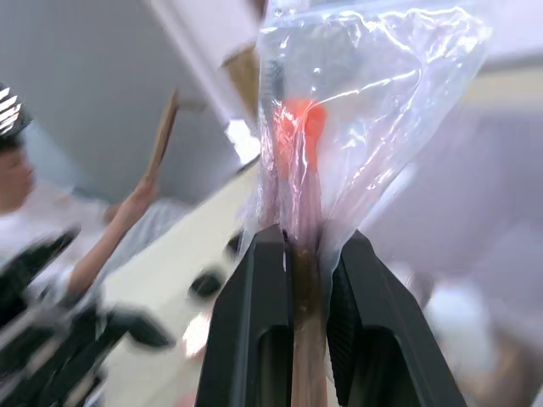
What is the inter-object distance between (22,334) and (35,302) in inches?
0.74

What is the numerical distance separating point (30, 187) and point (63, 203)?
3.51 inches

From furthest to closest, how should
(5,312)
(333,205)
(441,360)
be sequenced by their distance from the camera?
1. (5,312)
2. (333,205)
3. (441,360)

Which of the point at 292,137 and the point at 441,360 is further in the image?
the point at 292,137

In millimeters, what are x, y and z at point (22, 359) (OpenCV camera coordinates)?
(-148, 94, 193)

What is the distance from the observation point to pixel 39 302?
0.680 feet

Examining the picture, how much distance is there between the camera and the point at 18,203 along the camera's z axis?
2.889 feet

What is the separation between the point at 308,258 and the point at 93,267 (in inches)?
35.52

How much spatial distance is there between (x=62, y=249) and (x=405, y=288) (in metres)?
0.261

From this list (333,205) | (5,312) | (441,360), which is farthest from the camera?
(5,312)

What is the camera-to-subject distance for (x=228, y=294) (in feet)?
0.220

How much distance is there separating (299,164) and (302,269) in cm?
2.7

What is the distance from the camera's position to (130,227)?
2.895 feet

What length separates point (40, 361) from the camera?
0.197m

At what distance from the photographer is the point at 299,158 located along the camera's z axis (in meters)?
0.087

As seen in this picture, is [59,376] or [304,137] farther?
[59,376]

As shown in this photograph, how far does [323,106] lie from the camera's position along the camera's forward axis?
99 mm

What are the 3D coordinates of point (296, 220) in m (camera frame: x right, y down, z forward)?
(0.005, 0.005, 0.081)

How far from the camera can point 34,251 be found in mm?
219

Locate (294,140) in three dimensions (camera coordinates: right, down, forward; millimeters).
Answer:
(5, -16, 89)

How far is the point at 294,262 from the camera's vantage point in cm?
7.8

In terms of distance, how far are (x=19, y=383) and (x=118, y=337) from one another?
0.056m

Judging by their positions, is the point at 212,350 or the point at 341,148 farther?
the point at 341,148
